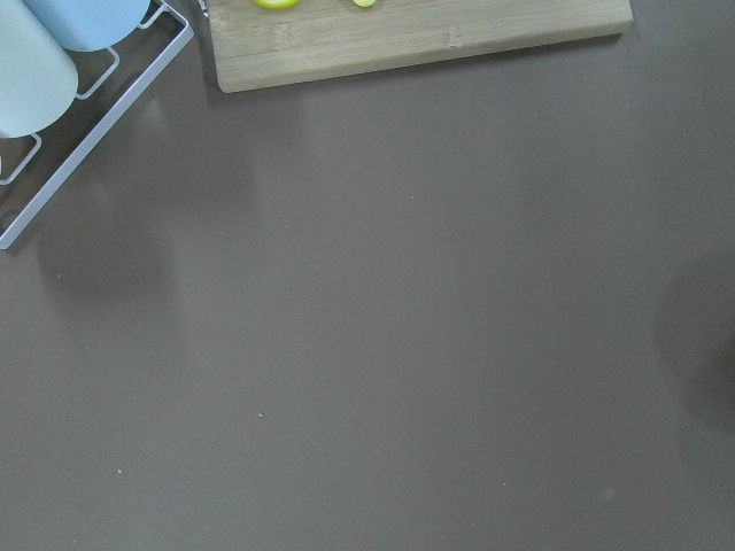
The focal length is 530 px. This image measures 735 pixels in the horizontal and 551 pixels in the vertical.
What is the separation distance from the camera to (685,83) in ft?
1.413

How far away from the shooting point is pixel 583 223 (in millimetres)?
419

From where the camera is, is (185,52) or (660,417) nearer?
(660,417)

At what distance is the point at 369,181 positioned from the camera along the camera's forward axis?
421mm

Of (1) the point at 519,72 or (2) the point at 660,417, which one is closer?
(2) the point at 660,417

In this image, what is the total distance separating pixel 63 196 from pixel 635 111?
46.0 cm

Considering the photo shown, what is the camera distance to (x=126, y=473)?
0.398 meters

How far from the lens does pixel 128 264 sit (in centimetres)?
41.4

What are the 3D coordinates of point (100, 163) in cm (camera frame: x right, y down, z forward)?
(-21.2, -9.1, 42.2)

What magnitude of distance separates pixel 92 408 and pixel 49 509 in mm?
80

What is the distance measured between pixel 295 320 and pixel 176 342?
9.3 cm

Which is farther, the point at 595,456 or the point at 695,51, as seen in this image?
the point at 695,51

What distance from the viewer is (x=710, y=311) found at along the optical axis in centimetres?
41.2

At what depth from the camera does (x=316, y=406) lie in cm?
40.3

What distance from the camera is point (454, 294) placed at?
16.24 inches

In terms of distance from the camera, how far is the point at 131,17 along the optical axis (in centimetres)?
33.6

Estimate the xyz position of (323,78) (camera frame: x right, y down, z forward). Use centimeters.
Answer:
(-3.5, -15.8, 42.3)

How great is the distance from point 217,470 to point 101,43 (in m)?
0.305

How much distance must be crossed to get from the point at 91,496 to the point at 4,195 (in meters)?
0.241

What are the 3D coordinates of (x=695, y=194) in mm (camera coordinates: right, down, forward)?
(260, -66, 422)

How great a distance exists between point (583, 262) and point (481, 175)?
0.105 metres
